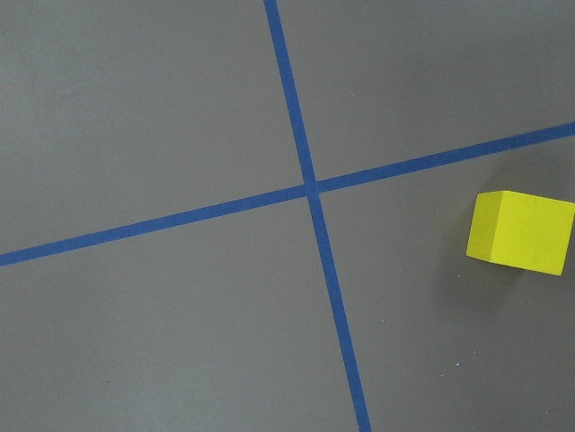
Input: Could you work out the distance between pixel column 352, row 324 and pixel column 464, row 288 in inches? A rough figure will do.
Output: 4
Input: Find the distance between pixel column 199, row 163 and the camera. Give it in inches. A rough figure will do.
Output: 14
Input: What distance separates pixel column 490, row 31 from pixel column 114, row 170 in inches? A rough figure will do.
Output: 13
